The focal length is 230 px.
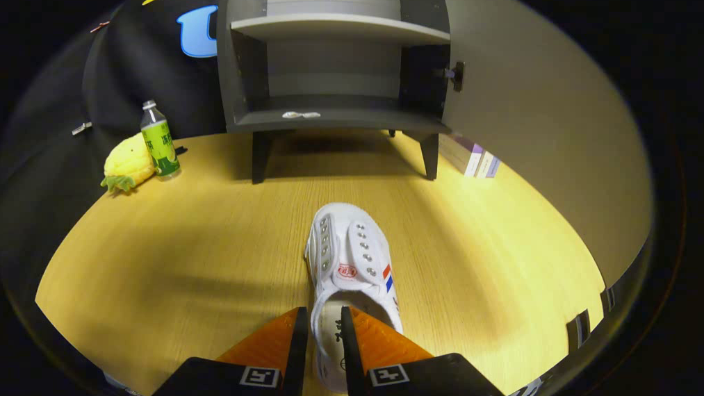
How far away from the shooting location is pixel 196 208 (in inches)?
12.15

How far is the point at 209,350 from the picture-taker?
0.445 ft

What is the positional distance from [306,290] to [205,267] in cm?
12.9

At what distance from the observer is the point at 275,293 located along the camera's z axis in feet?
0.678

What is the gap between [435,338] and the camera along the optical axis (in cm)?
17.5

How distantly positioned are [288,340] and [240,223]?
0.782 ft

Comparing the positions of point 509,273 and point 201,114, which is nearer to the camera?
point 509,273

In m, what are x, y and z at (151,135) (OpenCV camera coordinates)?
(-0.382, -0.156, 0.299)

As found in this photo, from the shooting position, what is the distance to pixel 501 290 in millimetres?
223

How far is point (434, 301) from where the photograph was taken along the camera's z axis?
0.212m

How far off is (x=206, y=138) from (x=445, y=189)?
2.187 feet

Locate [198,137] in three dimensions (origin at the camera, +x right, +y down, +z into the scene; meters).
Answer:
(-0.482, -0.238, 0.588)

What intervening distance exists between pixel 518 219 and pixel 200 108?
88.2 centimetres

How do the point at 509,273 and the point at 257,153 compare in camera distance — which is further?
the point at 257,153

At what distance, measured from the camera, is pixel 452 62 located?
264 millimetres

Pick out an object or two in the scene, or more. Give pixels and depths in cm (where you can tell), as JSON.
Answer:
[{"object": "green-labelled bottle", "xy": [160, 140], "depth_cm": 31.9}, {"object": "yellow pineapple toy", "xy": [128, 163]}, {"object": "grey shoe cabinet", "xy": [334, 119], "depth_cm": 31.2}, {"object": "wooden table", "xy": [173, 262], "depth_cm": 21.5}, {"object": "pale panel", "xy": [542, 129]}, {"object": "dark handle", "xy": [456, 76], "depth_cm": 26.8}]

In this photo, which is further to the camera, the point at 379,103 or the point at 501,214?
the point at 379,103

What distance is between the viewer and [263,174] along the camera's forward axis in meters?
0.377
